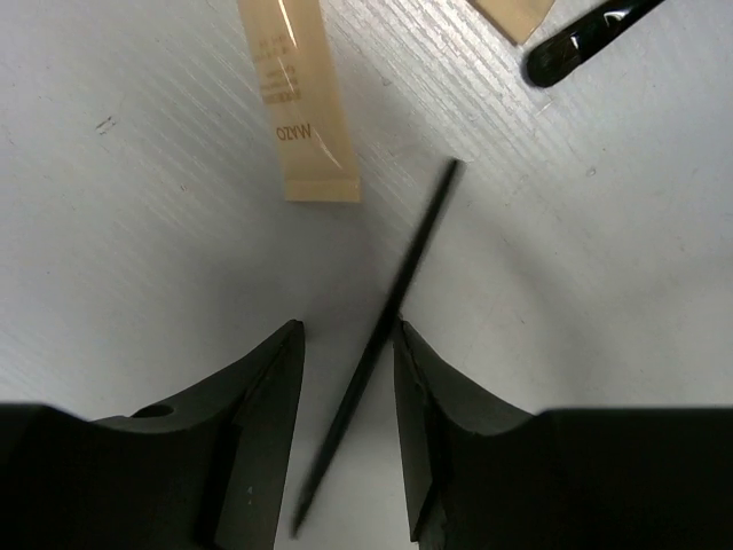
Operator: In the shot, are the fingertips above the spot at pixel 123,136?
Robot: no
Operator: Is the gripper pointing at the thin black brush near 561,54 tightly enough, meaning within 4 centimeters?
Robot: no
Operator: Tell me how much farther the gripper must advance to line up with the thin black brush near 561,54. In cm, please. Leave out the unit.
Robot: 3.6
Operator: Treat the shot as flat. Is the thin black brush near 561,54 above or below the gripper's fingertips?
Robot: above
